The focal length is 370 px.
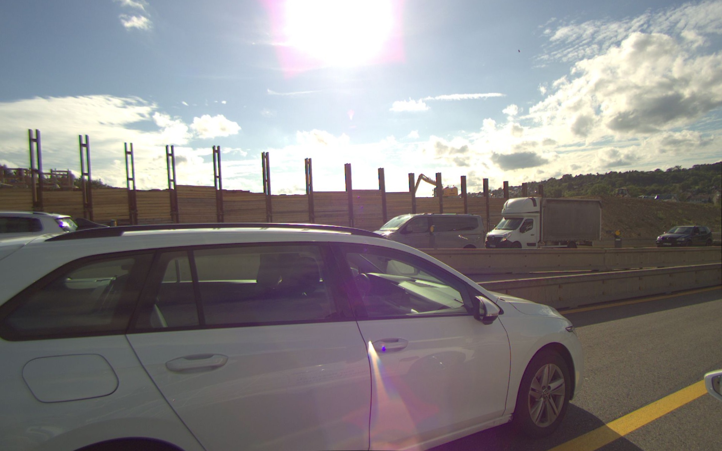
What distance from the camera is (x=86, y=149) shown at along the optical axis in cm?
1928

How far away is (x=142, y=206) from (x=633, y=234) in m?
42.4

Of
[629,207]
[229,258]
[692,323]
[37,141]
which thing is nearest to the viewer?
[229,258]

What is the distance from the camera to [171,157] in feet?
69.3

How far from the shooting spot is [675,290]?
29.9 feet

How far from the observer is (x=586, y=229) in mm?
22805

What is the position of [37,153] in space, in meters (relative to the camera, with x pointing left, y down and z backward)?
(15.97, -3.51, -18.12)

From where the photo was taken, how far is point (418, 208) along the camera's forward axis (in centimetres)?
3122

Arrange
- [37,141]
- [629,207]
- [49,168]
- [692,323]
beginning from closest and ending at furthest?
[692,323]
[37,141]
[49,168]
[629,207]

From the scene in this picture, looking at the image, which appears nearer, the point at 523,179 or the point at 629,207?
the point at 523,179

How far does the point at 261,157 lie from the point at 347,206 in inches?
280

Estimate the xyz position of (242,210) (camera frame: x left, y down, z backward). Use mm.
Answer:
(7653, -1085, -23372)

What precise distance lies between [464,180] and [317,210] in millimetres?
15256

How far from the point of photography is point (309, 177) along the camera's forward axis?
84.3ft

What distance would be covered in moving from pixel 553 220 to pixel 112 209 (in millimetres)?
24622

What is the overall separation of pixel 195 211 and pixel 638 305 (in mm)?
21327

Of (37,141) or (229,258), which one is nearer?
(229,258)

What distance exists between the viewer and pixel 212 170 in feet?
73.7

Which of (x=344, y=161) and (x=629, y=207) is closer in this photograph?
(x=344, y=161)

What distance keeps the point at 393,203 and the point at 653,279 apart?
21429 mm

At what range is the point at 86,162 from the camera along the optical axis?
1923cm

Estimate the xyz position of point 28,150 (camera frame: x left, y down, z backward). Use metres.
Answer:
(16.21, -3.59, -17.92)

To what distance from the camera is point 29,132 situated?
17947 millimetres
